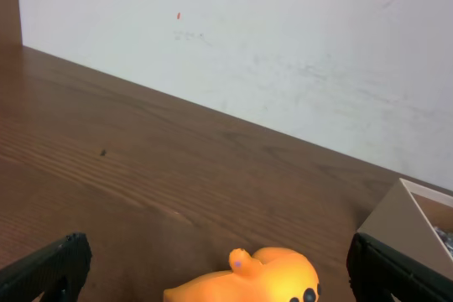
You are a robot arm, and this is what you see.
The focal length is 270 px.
- lateral correction for the yellow toy at (274,277) (centimeters; positive means right): +4.7
- viewer distance to the yellow toy at (274,277) (centimeters): 21.1
- Vertical fingertip aim correction toward the yellow toy at (274,277) (wrist cam): down
